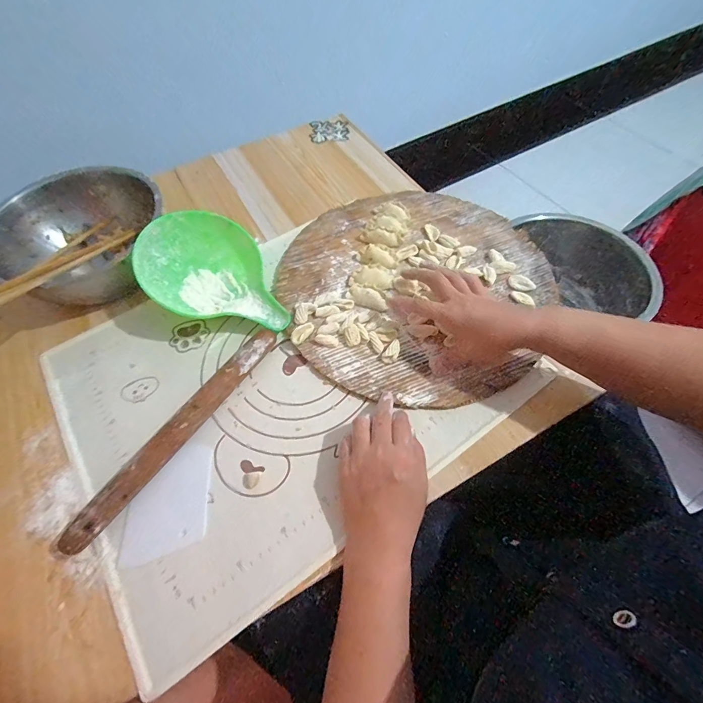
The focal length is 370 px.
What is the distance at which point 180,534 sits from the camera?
14.18 inches

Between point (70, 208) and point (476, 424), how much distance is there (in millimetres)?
641

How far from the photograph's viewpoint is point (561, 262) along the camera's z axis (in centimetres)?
76.2

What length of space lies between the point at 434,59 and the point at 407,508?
1.443 meters

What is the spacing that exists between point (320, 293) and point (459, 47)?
1150mm

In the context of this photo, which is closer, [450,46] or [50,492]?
[50,492]

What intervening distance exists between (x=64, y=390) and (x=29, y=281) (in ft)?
0.423

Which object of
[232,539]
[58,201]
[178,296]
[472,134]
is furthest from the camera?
[472,134]

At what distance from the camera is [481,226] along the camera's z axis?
1.784 feet

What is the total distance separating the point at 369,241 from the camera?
20.70 inches

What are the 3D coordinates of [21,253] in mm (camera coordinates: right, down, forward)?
(-464, -138, 519)

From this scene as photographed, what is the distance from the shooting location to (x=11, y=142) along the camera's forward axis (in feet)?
2.741

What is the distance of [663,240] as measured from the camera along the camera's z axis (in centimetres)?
72.9

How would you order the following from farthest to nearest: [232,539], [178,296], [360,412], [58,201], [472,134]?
[472,134], [58,201], [178,296], [360,412], [232,539]

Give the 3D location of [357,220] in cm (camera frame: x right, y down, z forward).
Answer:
(0.9, -20.0, 56.1)

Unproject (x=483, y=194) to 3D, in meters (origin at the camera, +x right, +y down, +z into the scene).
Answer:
(0.568, -0.677, 1.587)

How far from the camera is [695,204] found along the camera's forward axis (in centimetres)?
67.8

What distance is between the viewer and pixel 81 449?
403mm

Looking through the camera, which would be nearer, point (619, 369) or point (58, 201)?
point (619, 369)

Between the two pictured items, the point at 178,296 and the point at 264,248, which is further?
the point at 264,248

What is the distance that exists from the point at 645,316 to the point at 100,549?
832 millimetres

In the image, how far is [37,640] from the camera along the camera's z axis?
31.9 centimetres

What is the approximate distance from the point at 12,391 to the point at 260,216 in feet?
1.326
